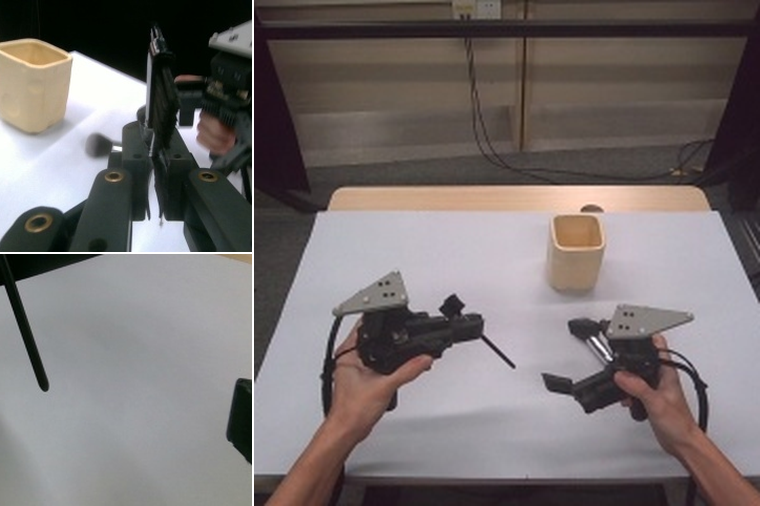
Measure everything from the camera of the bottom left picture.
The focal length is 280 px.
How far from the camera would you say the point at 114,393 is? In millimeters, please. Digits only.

250

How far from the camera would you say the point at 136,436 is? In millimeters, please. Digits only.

216

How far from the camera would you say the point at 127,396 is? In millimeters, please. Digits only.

247

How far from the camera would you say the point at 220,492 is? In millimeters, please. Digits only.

186

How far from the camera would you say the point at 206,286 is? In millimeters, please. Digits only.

400

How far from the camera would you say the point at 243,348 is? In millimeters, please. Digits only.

295

